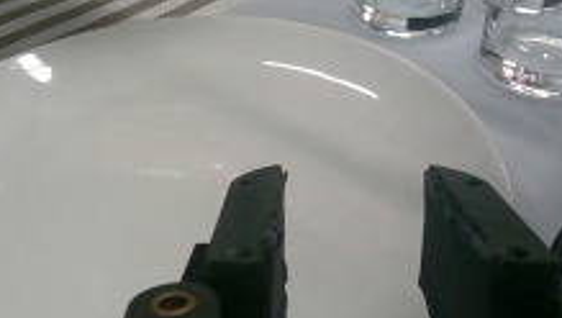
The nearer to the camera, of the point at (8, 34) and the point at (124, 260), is the point at (124, 260).
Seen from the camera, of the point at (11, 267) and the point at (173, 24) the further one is the point at (173, 24).
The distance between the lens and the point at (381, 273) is 6.4 inches.
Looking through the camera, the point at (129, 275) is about 6.6 inches away.
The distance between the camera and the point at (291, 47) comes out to 9.3 inches.
